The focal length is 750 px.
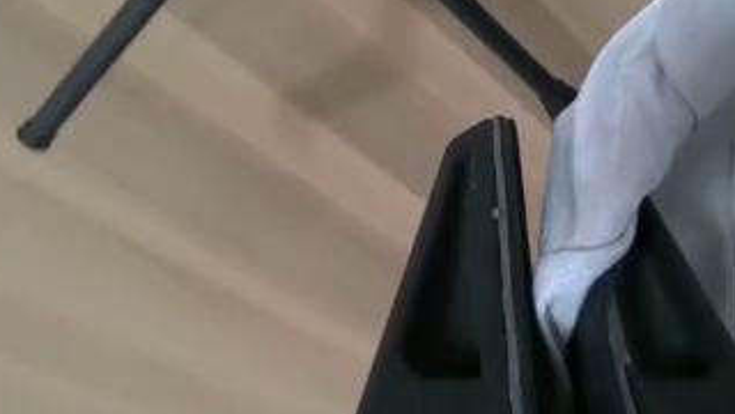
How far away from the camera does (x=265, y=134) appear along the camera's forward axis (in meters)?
0.926

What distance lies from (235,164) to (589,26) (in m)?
0.460

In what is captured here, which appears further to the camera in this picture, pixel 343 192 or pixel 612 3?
pixel 343 192

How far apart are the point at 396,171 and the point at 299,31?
0.686 ft

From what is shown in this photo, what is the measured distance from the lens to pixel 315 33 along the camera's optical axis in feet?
2.776

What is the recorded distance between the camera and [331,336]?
115.8 cm

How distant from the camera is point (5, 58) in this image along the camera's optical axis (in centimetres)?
85.7

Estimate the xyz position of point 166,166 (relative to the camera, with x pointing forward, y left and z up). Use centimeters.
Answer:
(94.5, 23.6, 4.9)

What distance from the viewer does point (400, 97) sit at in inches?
35.72

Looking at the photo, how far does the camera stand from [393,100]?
907mm

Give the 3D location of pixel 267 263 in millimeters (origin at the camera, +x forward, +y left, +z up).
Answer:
(1054, 131, -74)

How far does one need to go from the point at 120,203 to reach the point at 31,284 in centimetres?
18.4

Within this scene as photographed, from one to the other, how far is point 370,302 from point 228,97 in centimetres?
38.8

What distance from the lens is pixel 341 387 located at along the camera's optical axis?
1234 mm

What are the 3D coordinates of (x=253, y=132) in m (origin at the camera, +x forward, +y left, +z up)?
(0.929, 0.132, 0.090)

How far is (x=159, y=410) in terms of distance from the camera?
1.226 m

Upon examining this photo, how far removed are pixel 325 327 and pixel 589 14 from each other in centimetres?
58.8

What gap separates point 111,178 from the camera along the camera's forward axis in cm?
94.9

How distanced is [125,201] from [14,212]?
130mm
